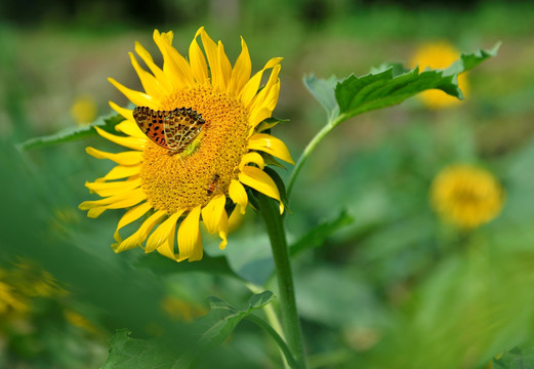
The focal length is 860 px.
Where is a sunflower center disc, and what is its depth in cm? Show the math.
Pixel: (200, 155)
Edges: (162, 209), (230, 96)
Apparent size = √((230 − 162)² + (209 − 96)²) = 132 px
Actual size ≈ 7.2 cm
Depth = focal length × actual size / apparent size = 860 × 7.2 / 132 = 46.9 cm
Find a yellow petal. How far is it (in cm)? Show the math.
Pixel: (113, 202)
Edges: (80, 209), (146, 195)
Apparent size = √((146 − 80)² + (209 − 195)²) = 67 px
Actual size ≈ 3.7 cm
Depth = focal length × actual size / apparent size = 860 × 3.7 / 67 = 47.5 cm
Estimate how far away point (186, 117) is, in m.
0.472
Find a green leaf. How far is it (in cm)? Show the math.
Pixel: (401, 85)
Edges: (337, 101), (495, 54)
Apparent size = √((495 − 337)² + (101 − 54)²) = 165 px
Actual size ≈ 9.4 cm
Depth = focal length × actual size / apparent size = 860 × 9.4 / 165 = 49.0 cm
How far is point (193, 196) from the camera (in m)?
0.459
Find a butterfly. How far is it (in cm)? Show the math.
Pixel: (169, 126)
Edges: (133, 118), (199, 132)
Apparent size = √((199 − 133)² + (132 − 118)²) = 67 px
Actual size ≈ 3.6 cm
Depth = focal length × actual size / apparent size = 860 × 3.6 / 67 = 46.2 cm
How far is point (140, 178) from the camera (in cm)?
48.7
